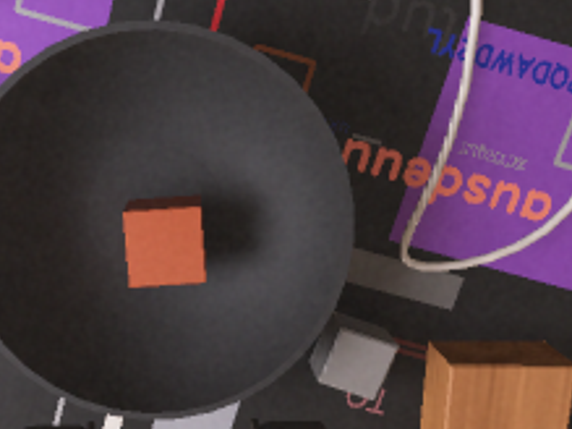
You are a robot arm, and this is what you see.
The depth at the block at (165,241) is 0.278 metres.
From the lens, the point at (406,126) is about 0.317 metres away.
Between the point at (238,66) and the point at (408,349), the one more in the foreground is the point at (238,66).
A string stretched from the bowl at (150,145) to the point at (408,349) would measure 0.145 metres.
The distance between the lens and the bowl at (150,145) is 0.300 metres.
The point at (528,210) sits 0.330 metres from the camera.
Along the camera's viewing axis, the point at (210,265) is 0.312 metres out.
